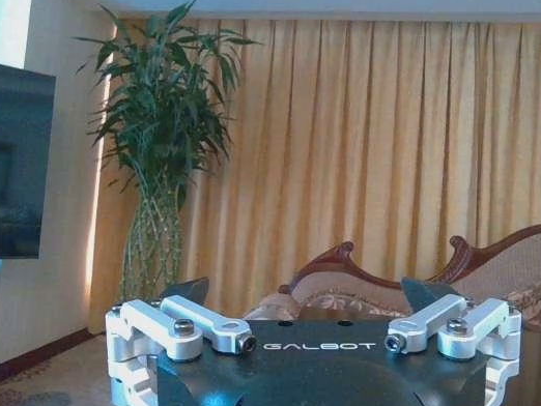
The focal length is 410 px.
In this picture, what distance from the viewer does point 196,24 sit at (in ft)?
9.60

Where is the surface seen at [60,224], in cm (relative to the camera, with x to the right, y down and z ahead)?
(-134.3, 13.4, 266.1)

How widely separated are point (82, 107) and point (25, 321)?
1.38 metres

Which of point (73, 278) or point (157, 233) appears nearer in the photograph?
point (157, 233)

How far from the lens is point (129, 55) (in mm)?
2132

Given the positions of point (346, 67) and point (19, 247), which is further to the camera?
point (346, 67)

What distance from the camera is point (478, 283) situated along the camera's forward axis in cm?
199.2

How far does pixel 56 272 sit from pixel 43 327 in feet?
1.11

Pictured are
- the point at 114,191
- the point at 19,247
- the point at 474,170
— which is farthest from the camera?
the point at 114,191

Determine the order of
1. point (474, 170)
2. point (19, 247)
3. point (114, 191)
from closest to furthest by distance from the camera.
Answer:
point (19, 247), point (474, 170), point (114, 191)

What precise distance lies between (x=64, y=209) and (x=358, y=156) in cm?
194.5

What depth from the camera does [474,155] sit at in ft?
8.27

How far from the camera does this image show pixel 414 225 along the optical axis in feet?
8.61

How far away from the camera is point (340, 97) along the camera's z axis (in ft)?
8.92

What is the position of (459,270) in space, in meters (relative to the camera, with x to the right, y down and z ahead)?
(0.968, 0.346, 2.054)

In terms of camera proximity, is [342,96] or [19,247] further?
[342,96]

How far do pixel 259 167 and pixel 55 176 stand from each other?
1290 mm

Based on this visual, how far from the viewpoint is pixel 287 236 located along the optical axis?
2.76 m

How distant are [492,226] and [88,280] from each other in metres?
2.78

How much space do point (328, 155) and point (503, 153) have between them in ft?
3.67

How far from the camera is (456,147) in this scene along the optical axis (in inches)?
99.91

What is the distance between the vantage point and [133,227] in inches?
86.50

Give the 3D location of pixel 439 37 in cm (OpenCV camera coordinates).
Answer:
(112.0, -109.4, 260.8)
